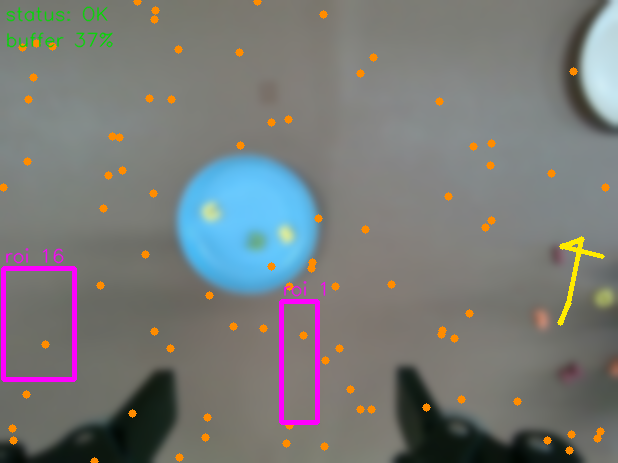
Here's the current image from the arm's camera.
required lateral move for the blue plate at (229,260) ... left
